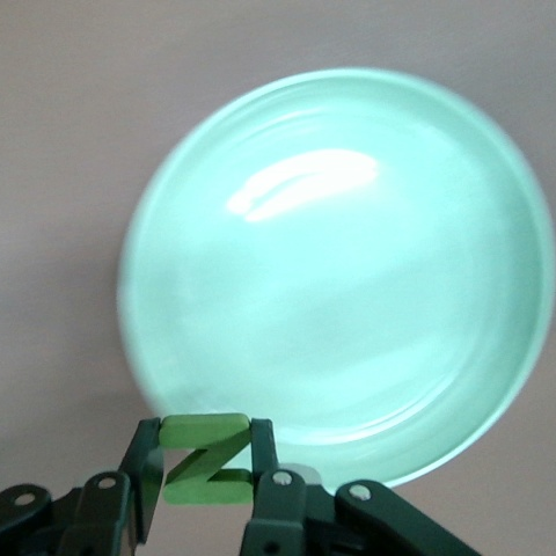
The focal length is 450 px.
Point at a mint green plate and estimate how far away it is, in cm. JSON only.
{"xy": [348, 266], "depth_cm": 22.2}
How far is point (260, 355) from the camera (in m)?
0.225
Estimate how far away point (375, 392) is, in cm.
23.1
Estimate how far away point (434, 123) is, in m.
0.196
